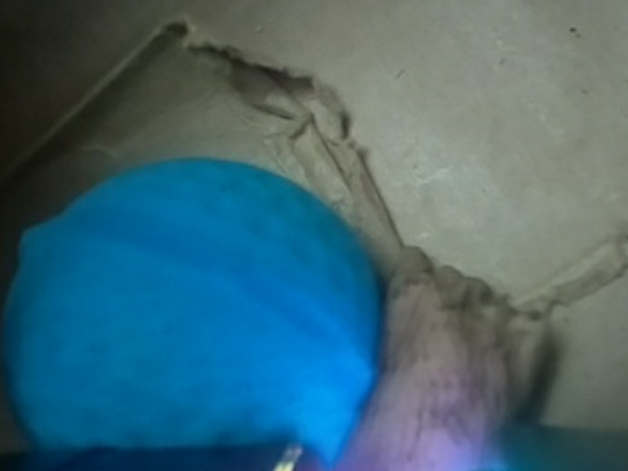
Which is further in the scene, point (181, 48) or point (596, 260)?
point (181, 48)

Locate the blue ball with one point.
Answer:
(194,311)

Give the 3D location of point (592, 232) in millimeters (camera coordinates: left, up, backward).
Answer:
(-36, 1, -75)

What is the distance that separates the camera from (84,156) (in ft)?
0.320

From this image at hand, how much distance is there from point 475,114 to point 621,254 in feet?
0.089

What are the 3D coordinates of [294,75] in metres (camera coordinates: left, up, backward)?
(0.003, 0.023, -0.089)

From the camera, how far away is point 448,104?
0.274ft

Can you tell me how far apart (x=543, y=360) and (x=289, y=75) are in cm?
5.3

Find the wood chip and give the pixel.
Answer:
[435,393]

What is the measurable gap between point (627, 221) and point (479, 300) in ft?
0.071

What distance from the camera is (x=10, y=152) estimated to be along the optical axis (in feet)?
0.322

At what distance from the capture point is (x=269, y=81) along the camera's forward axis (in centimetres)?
9.1

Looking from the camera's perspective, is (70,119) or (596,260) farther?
(70,119)

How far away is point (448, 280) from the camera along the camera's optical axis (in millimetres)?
78

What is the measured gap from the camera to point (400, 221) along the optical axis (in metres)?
0.083

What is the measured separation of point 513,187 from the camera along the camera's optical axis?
7.9 centimetres

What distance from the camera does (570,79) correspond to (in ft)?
0.260
